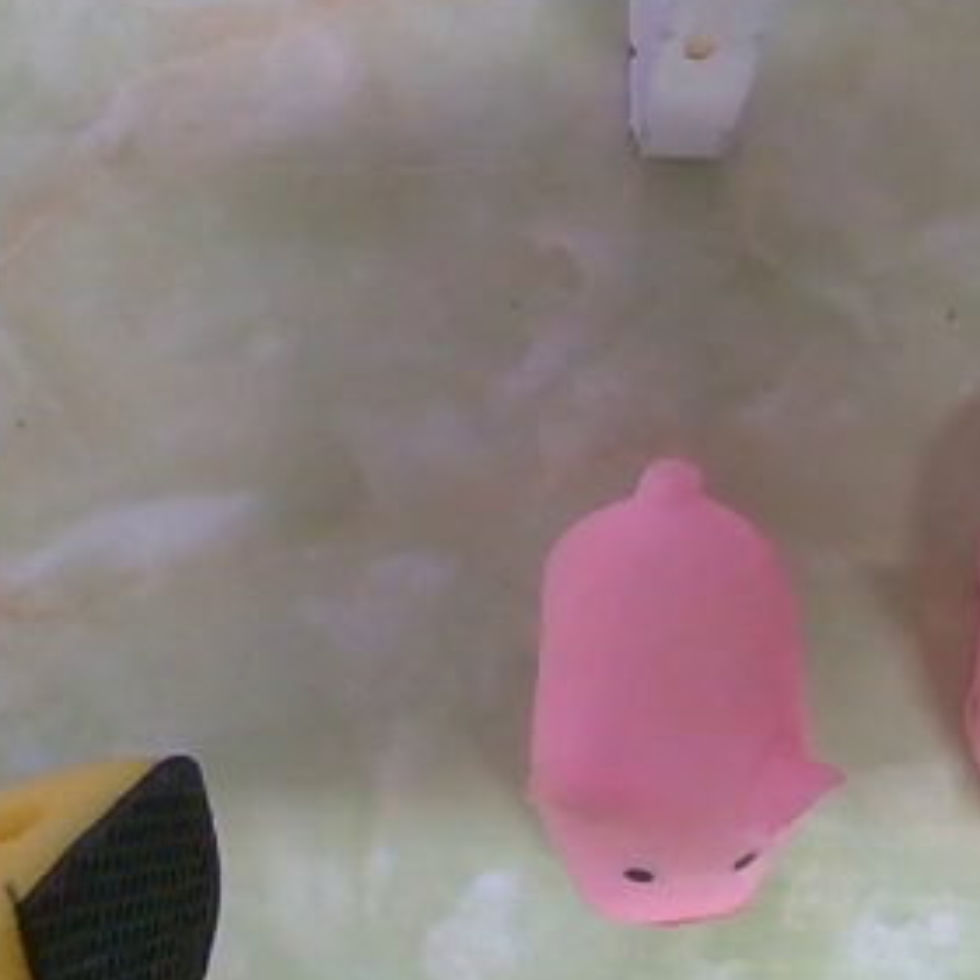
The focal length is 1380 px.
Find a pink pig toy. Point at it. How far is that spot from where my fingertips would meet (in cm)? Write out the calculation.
Where the fingertips would meet: at (695, 744), depth ≈ 9.5 cm
Pink pig toy: at (673, 768), depth ≈ 14.0 cm
Ahead = object depth − fingertip depth = 14.0 − 9.5 = 4.5 cm
Right of the fingertips ≈ -0.2 cm
Down from the fingertips ≈ 1.6 cm
Straight-line distance = √(ahead² + right² + down²) = √(4.5² + (-0.2)² + 1.6²) = 4.8 cm
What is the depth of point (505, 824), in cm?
16.1
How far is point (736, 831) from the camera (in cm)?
14.0
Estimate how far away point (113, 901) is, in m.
0.08
